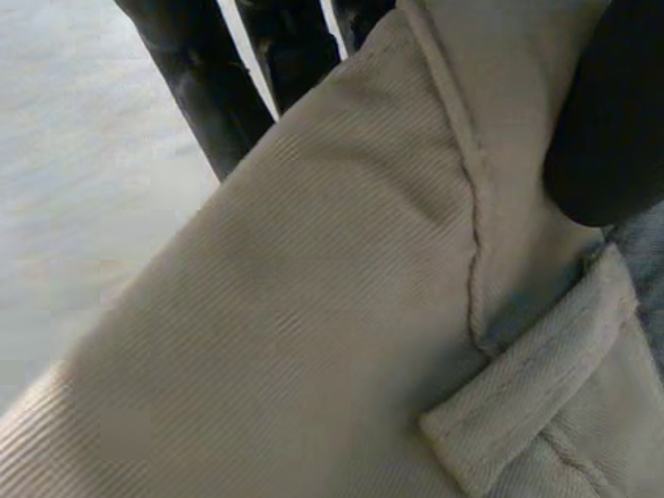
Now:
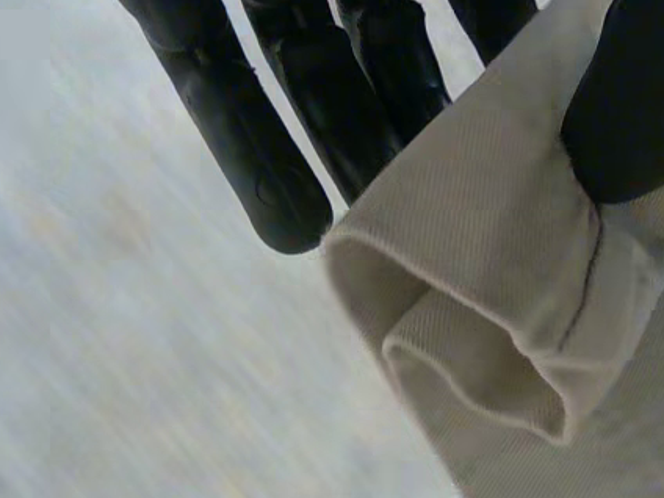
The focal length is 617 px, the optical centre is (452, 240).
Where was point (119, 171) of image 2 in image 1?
[117, 244]
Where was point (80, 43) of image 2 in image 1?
[102, 122]
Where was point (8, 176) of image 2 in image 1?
[8, 238]
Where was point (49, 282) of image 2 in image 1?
[26, 347]
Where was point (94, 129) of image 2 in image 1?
[100, 202]
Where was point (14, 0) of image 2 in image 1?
[49, 79]
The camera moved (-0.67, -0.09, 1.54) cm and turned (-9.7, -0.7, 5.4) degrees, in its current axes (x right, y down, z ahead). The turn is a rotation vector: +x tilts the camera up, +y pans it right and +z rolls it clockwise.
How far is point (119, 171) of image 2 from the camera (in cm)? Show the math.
Match in image 1: (117, 244)
Lens distortion: small
With the camera's turn undone = (117, 244) rotated by (9.7, 0.7, -5.4) degrees = (121, 171)
Shift in x = 121 - 119 = 2 px, too small to triangulate
Depth ~ 54.0 cm
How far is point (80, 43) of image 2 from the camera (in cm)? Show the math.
Match in image 1: (102, 122)
Lens distortion: small
With the camera's turn undone = (102, 122) rotated by (9.7, 0.7, -5.4) degrees = (82, 46)
Shift in y = 46 - 43 = 3 px, too small to triangulate
Depth ~ 53.4 cm
